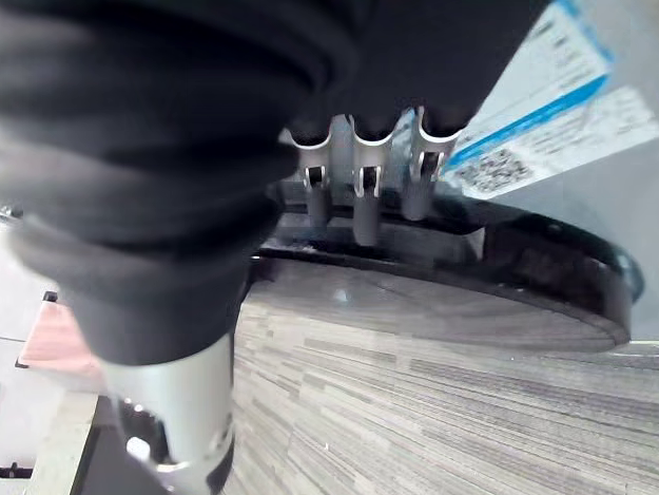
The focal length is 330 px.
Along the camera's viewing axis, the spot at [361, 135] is 12.3 cm out.
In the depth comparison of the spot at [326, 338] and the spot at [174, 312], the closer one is the spot at [174, 312].
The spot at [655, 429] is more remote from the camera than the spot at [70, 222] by 35.9 cm.
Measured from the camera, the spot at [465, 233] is 19.9 cm away.
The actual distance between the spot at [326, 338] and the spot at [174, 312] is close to 107.0 cm.
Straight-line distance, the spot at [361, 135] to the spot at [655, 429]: 55.1 cm.
